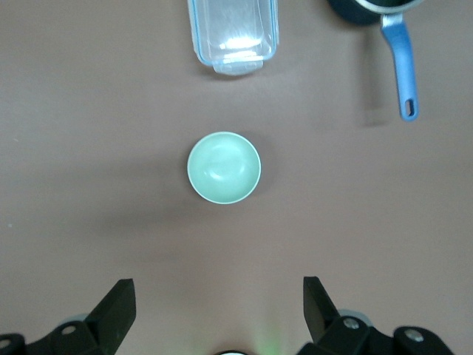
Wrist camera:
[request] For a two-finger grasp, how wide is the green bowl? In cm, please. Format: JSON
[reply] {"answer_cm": 13.9}
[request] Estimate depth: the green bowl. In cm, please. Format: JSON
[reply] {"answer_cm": 55.5}
